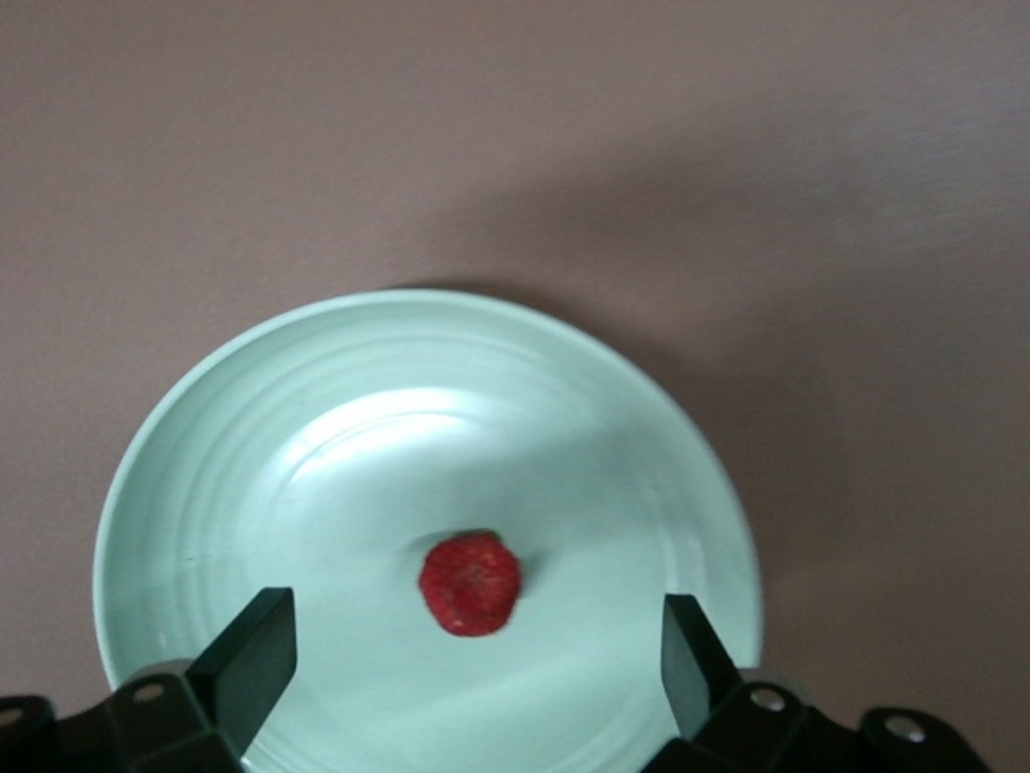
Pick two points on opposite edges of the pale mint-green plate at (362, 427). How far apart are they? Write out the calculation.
True span: about 18.8 cm
Edge pixels: (100, 531), (747, 531)
Span in the image = 747 - 100 = 647 px
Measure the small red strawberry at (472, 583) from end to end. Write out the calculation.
True span: about 3.1 cm
Edge pixels: (452, 537), (494, 632)
Span in the image = sqrt((494 - 452)^2 + (632 - 537)^2) = 104 px
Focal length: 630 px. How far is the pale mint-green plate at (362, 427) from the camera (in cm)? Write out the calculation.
Distance from the camera = focal length * true span / span in the image = 630 * 18.8 / 647 = 18.3 cm
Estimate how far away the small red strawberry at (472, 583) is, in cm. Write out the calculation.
Distance from the camera = focal length * true span / span in the image = 630 * 3.1 / 104 = 18.8 cm
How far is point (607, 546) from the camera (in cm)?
19.7
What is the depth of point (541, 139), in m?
0.18
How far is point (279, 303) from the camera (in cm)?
19.6
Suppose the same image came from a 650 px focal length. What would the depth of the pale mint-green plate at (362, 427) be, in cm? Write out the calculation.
Distance from the camera = focal length * true span / span in the image = 650 * 18.8 / 647 = 18.9 cm
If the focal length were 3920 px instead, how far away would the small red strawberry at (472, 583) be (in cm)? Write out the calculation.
Distance from the camera = focal length * true span / span in the image = 3920 * 3.1 / 104 = 116.8 cm
